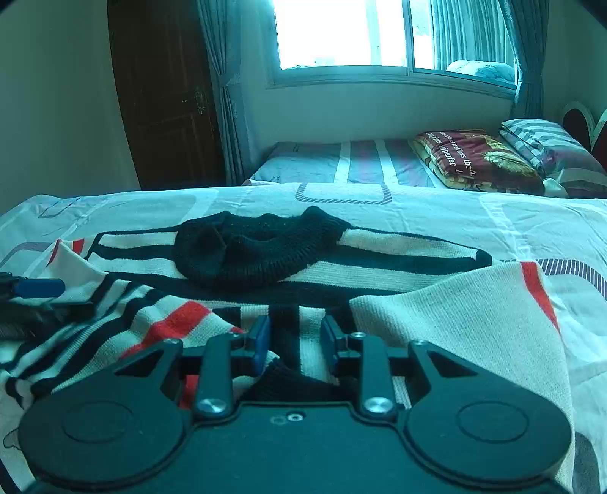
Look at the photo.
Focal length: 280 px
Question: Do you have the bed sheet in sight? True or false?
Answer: true

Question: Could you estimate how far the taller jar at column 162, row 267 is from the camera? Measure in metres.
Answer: I can't spot any taller jar.

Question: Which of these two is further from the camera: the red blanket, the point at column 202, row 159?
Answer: Comparing the point at column 202, row 159 and the red blanket, the more distant object is the point at column 202, row 159.

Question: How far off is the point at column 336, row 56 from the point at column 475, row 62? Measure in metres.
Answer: The distance from the point at column 475, row 62 to the point at column 336, row 56 is 1.19 m.

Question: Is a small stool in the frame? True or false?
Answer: false

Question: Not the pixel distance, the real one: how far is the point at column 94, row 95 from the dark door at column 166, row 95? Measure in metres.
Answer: Taking depth into account, the point at column 94, row 95 and the dark door at column 166, row 95 are 0.59 m apart.

